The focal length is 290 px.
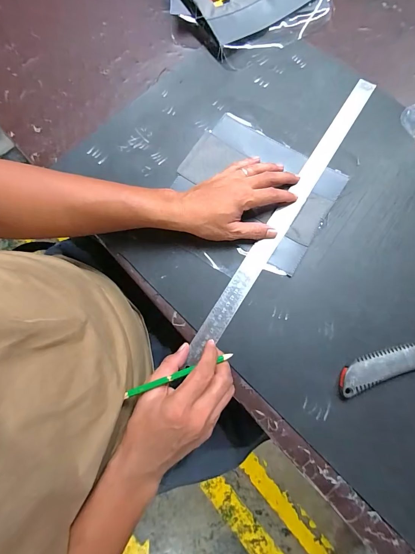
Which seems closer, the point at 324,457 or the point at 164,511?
the point at 324,457

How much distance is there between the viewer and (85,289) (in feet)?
1.179

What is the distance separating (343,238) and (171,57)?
1.402ft

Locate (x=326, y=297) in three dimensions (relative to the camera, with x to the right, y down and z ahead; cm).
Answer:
(16.0, 2.5, 37.9)

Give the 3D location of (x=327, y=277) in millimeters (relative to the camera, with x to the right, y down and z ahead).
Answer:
(165, -2, 384)

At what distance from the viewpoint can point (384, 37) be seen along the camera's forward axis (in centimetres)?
45.5

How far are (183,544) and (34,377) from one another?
111.3cm

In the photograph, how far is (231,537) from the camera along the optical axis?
3.419 ft

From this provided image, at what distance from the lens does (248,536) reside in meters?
1.034

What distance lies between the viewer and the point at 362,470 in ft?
1.128

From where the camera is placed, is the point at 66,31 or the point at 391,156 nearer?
the point at 391,156

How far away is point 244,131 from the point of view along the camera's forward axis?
43.4 centimetres

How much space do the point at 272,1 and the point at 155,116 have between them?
0.295m

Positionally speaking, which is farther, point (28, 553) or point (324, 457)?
point (324, 457)

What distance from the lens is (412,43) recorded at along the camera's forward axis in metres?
0.440

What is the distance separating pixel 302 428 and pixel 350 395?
70mm

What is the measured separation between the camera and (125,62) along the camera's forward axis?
0.490 m

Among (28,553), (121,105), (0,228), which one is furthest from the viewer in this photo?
(121,105)

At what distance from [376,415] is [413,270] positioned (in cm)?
19.3

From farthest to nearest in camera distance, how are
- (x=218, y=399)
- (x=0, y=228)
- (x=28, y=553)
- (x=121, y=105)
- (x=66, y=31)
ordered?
(x=66, y=31) > (x=121, y=105) > (x=0, y=228) > (x=218, y=399) > (x=28, y=553)

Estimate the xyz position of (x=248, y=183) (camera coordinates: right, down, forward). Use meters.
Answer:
(0.056, -0.127, 0.376)

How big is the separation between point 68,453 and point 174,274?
8.56 inches

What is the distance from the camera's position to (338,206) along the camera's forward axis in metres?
0.396
